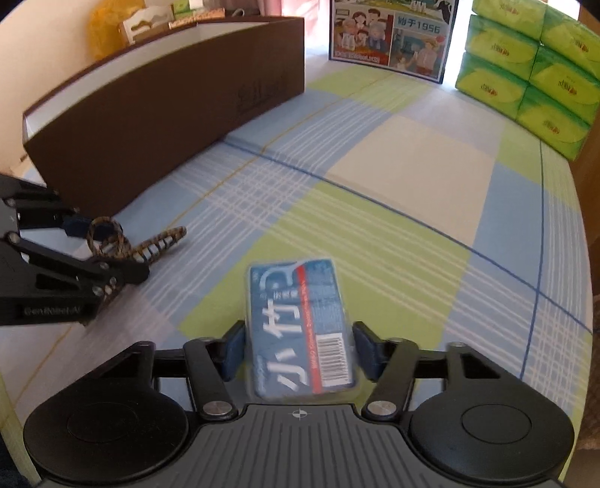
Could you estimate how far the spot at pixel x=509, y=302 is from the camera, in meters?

0.168 meters

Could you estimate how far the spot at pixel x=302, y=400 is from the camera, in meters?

0.102 meters

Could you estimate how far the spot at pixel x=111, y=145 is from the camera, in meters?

0.191 meters

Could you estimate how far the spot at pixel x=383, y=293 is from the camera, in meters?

0.180 meters

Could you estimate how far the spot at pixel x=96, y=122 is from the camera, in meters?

0.165 meters

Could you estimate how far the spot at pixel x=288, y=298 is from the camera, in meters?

0.129 meters

